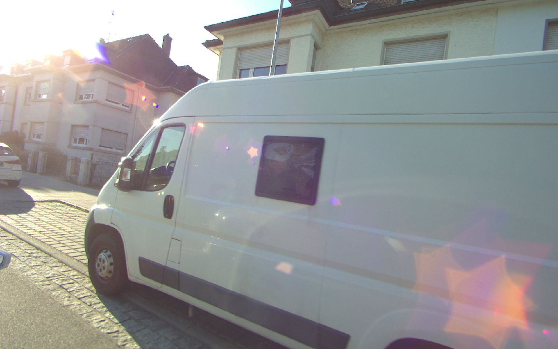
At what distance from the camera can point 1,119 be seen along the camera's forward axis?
25.4 m

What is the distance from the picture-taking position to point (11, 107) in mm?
25664

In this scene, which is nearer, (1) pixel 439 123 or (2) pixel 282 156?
(1) pixel 439 123

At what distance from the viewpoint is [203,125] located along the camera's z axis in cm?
271

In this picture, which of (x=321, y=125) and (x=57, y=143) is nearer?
(x=321, y=125)

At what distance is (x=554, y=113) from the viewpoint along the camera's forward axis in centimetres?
150

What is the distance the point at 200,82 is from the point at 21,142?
28666 mm

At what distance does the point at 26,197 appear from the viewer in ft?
27.5

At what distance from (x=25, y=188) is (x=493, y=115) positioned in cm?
1305

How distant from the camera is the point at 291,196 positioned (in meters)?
2.09

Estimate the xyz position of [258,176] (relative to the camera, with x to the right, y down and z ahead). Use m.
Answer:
(-0.18, -0.05, 2.33)

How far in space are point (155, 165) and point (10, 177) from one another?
32.7ft

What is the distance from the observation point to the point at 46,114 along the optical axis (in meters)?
20.7

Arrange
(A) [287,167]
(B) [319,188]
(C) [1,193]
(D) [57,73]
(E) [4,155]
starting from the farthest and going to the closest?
(D) [57,73] → (E) [4,155] → (C) [1,193] → (A) [287,167] → (B) [319,188]

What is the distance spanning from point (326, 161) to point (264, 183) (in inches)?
21.0

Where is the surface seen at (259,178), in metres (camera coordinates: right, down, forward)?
(-0.17, -0.03, 2.31)

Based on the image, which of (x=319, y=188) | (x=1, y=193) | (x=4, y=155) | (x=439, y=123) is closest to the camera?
(x=439, y=123)

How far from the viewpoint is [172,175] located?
9.13 feet

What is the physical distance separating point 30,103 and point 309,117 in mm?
31838

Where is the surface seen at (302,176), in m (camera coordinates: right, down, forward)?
(0.17, -0.04, 2.18)

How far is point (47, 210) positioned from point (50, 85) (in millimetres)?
18864

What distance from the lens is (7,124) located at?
83.8 feet

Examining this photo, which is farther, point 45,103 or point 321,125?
point 45,103
